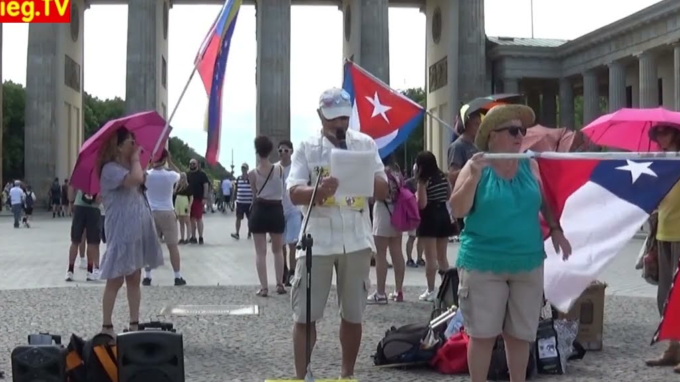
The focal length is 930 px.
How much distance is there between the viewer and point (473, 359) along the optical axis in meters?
5.48

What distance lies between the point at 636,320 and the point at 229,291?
16.8ft

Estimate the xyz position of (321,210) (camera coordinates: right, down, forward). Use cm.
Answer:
(-11, 12, 560)

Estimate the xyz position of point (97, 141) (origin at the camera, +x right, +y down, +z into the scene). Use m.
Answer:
(-1.91, -0.39, 7.35)

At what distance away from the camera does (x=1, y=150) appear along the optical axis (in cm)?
5290

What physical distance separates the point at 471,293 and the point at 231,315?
4730 mm

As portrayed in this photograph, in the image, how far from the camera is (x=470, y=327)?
5.45 meters

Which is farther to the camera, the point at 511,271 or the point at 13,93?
the point at 13,93

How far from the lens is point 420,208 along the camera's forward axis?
10.7 m

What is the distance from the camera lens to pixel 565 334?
709 cm

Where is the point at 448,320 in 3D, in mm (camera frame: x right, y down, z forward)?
(837, 993, 7091)

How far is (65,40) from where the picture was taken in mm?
47719

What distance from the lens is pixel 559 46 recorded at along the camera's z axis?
48869mm

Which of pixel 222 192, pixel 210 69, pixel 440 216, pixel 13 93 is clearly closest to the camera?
pixel 210 69

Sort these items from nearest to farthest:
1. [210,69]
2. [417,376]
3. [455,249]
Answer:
[417,376]
[210,69]
[455,249]

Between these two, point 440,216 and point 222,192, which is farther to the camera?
point 222,192

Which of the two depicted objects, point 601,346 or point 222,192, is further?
point 222,192

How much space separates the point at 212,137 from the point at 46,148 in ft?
130

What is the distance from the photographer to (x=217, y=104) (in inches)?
321

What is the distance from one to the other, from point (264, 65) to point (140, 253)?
38.8m

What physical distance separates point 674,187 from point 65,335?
5416 mm

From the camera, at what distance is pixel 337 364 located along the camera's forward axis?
712cm

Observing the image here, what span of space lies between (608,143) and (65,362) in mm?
4825
